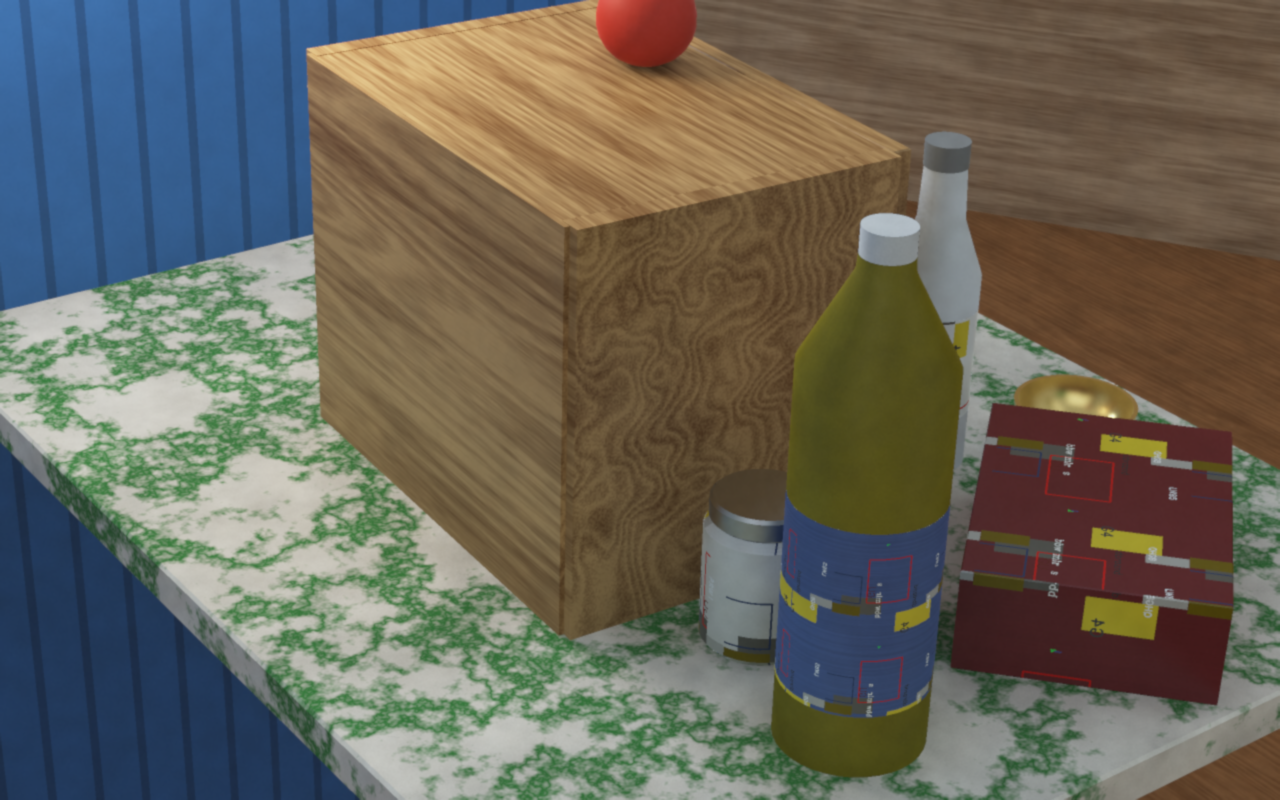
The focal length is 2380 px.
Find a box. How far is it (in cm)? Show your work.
Pixel: (1099, 555)
Opposite edges: (968, 532), (1232, 569)
Size in the image = sqrt((1232 - 968)^2 + (569 - 532)^2) = 267 px
True size ≈ 15.3 cm
Depth = focal length * true size / size in the image = 2380 * 15.3 / 267 = 136.4 cm
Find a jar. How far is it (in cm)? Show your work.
Pixel: (743, 565)
Opposite edges: (734, 661), (747, 470)
Size in the image = sqrt((747 - 734)^2 + (661 - 470)^2) = 191 px
True size ≈ 11.2 cm
Depth = focal length * true size / size in the image = 2380 * 11.2 / 191 = 139.6 cm
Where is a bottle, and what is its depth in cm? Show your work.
Pixel: (866, 516)
Opposite edges: (786, 489), (950, 501)
Size in the image = sqrt((950 - 786)^2 + (501 - 489)^2) = 164 px
True size ≈ 8.7 cm
Depth = focal length * true size / size in the image = 2380 * 8.7 / 164 = 126.3 cm
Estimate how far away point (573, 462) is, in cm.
136.6
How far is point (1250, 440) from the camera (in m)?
3.29
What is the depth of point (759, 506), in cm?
137.0
